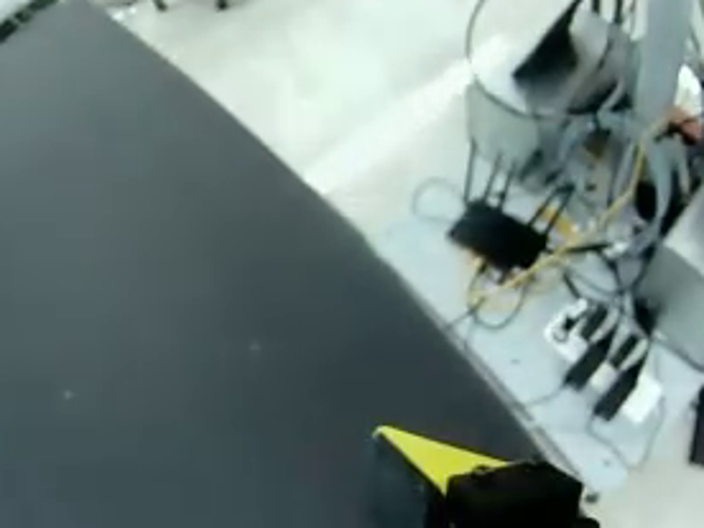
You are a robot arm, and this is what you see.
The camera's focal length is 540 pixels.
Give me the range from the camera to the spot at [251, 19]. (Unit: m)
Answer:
2.025 metres
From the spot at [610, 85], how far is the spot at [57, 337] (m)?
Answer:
1.177 metres
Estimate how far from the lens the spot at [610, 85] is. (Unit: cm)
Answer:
108.0 centimetres
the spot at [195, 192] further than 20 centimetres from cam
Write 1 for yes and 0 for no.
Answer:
1
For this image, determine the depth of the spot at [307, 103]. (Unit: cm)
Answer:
168.0 centimetres
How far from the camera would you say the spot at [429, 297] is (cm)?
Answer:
113.6 centimetres
